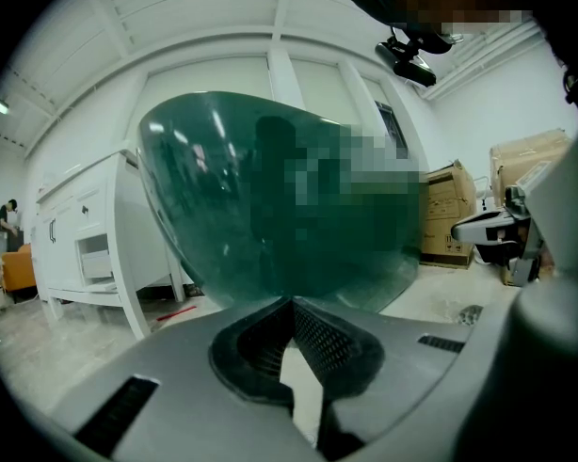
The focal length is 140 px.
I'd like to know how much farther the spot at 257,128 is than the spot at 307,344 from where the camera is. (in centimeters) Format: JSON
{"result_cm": 9.1}
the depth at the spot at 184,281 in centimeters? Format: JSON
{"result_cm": 76.0}
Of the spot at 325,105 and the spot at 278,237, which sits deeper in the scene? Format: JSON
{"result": "spot at 325,105"}
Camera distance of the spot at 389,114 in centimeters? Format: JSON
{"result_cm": 156.9}
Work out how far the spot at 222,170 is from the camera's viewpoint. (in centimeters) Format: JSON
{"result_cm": 17.5}
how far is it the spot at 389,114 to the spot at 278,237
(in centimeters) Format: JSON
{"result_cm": 280.1}
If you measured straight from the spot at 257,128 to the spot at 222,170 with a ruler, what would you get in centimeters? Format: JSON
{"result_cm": 7.9}
